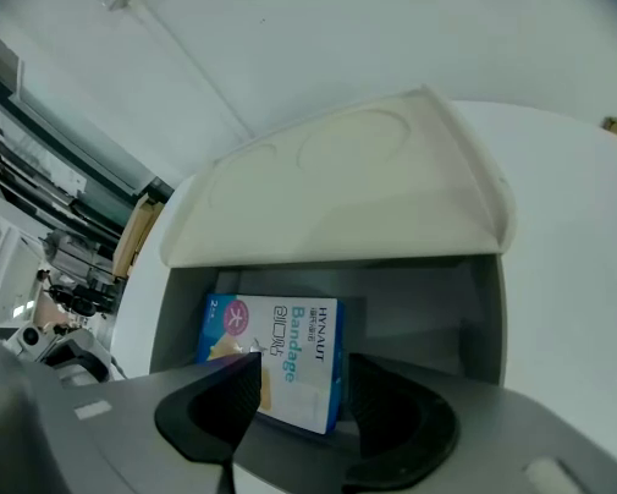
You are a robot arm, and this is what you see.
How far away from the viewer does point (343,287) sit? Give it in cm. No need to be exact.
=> 14 cm.
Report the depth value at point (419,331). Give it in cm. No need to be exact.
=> 11 cm.
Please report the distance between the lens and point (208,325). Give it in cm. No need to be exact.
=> 15 cm.
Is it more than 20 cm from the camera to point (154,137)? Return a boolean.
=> True
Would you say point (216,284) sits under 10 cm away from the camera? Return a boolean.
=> False
